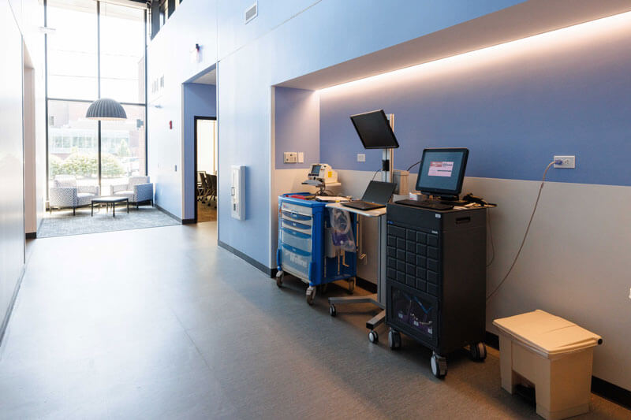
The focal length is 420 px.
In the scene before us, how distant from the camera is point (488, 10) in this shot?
7.62 ft

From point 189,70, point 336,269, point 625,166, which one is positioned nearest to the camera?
point 625,166

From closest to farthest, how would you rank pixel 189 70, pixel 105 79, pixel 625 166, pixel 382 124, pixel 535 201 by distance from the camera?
pixel 625 166 < pixel 535 201 < pixel 382 124 < pixel 189 70 < pixel 105 79

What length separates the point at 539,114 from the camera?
272cm

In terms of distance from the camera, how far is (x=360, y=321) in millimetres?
3559

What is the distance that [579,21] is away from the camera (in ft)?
8.03

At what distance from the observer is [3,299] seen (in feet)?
10.8

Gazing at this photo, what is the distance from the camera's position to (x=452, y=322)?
270cm

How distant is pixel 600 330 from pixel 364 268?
2260mm

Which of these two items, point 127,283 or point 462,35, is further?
point 127,283

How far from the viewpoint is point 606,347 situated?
2.44 m

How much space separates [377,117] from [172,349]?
2.32m

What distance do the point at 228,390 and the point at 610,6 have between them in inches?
117

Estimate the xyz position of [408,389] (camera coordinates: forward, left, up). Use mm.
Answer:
(2506, -557, -1071)

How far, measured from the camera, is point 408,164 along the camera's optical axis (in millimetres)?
3750

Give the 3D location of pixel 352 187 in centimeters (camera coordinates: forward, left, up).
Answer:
(442, -39, 23)

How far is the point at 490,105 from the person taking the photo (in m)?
3.03

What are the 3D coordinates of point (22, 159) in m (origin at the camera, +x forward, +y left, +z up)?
(4.91, 3.42, 0.59)

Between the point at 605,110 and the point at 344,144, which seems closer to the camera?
the point at 605,110

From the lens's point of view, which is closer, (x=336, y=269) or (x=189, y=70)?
(x=336, y=269)

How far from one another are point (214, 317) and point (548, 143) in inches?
112

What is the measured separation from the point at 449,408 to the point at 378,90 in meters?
2.82

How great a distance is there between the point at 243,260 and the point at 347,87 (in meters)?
2.58
